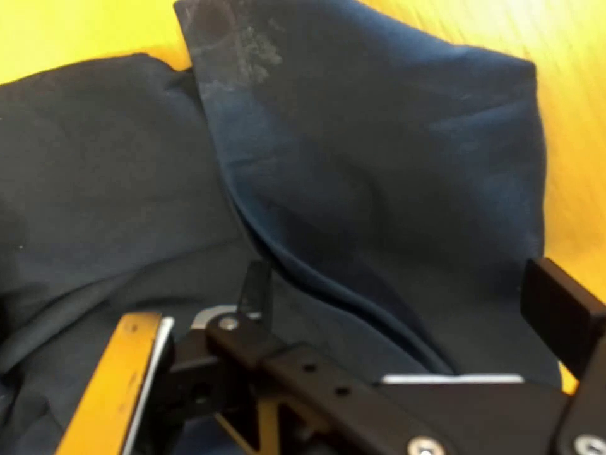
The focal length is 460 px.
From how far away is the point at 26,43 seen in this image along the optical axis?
204mm

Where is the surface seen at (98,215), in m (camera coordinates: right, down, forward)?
(-0.089, -0.005, 0.205)

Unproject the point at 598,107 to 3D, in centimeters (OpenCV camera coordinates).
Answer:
(11.6, -4.7, 17.8)

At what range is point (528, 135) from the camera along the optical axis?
164mm

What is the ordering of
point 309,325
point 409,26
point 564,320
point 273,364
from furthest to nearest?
1. point 309,325
2. point 409,26
3. point 564,320
4. point 273,364

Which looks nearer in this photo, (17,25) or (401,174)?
(401,174)

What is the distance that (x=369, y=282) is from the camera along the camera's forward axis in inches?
7.46

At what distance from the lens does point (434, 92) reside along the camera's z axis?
0.550 feet

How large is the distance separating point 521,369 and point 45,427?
20.3cm

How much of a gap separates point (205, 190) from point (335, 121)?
63mm

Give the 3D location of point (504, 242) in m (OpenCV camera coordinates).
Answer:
(0.075, 0.006, 0.170)

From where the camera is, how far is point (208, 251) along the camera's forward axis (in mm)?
202

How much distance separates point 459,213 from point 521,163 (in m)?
0.028

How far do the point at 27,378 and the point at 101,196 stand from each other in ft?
0.286

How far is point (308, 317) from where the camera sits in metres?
0.194

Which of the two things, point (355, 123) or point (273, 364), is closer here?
point (273, 364)

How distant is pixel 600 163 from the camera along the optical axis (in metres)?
0.181

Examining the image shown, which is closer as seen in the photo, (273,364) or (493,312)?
(273,364)

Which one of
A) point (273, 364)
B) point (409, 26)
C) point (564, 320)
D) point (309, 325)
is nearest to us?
point (273, 364)

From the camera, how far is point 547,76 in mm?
179

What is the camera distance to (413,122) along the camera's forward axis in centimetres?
17.0

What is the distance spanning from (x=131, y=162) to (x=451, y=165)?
0.434 ft

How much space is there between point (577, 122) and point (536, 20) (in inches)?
1.69
